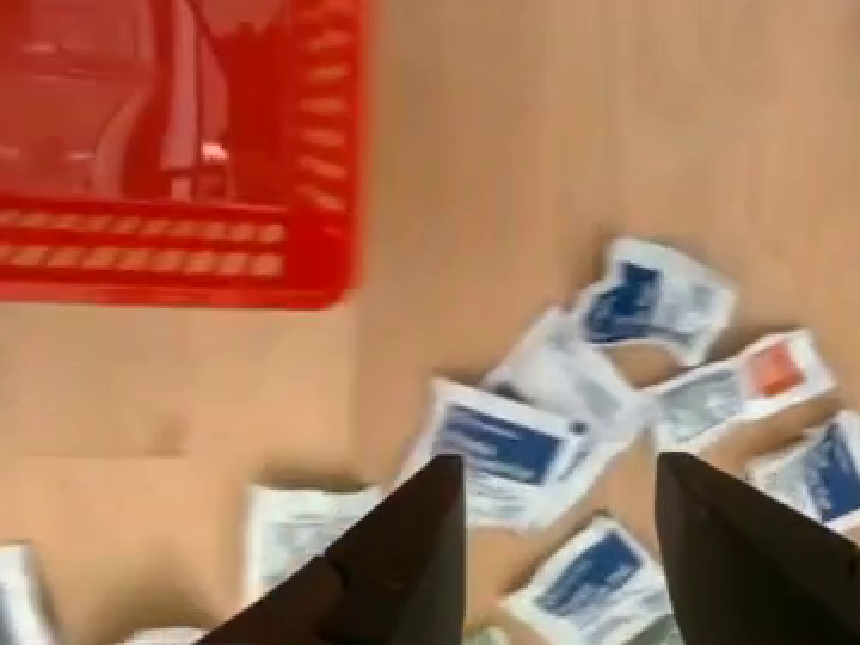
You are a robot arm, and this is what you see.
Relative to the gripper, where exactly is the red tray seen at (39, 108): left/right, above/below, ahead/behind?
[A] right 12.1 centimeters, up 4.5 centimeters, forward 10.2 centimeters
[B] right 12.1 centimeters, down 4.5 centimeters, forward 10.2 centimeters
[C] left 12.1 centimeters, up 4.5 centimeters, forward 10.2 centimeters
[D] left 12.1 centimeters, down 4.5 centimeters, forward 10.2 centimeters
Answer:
C
